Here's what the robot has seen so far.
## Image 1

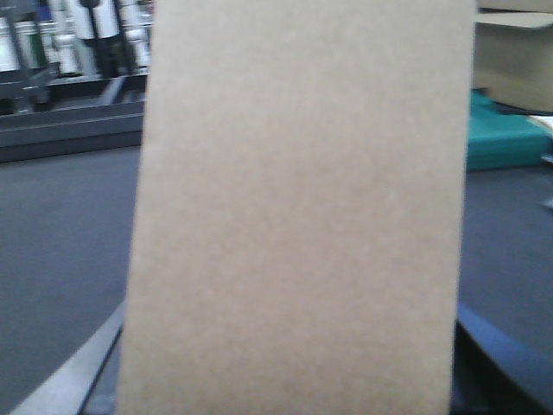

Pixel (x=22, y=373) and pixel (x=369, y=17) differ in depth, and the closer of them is pixel (x=369, y=17).
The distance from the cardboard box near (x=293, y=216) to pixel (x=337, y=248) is 0.4 inches.
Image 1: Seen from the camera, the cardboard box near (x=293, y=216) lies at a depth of 3.0 inches.
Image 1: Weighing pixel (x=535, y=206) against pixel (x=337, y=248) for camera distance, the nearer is pixel (x=337, y=248).
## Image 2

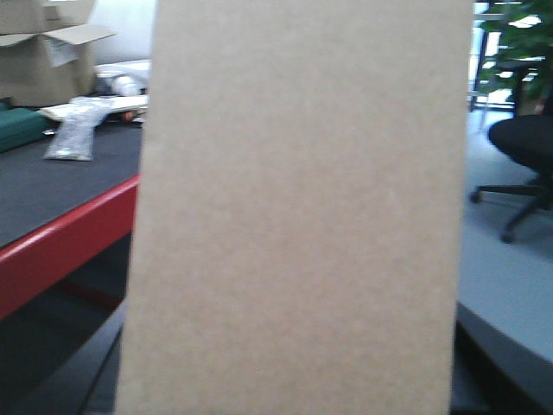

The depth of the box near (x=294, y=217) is 2.8 inches.
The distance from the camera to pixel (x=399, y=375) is 2.8 inches.
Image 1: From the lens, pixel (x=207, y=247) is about 3.0 inches away.
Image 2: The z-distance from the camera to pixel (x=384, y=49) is 2.9 inches.
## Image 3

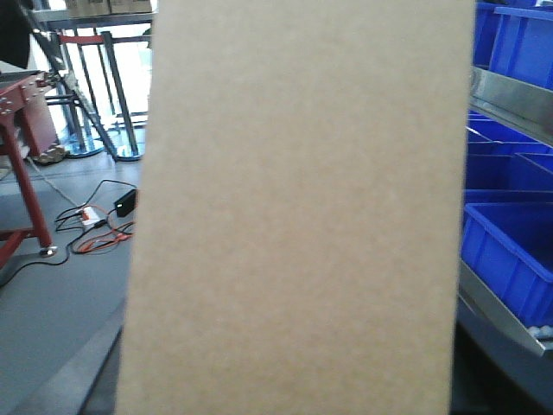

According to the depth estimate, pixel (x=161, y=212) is 2.8 inches from the camera.
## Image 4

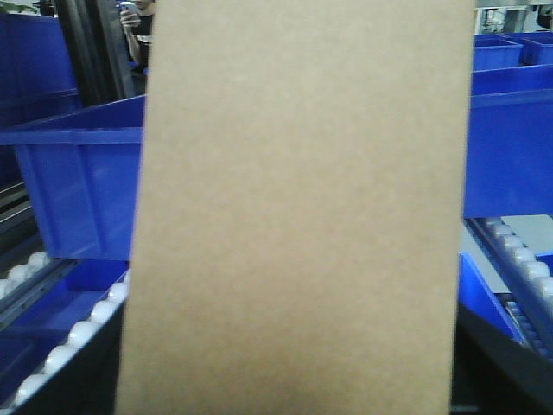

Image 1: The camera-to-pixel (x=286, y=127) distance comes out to 3.0 inches.
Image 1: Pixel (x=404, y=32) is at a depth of 3.0 inches.
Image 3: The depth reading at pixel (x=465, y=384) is 3.2 inches.
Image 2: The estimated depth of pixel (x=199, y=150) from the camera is 2.8 inches.
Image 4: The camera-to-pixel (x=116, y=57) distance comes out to 35.3 inches.
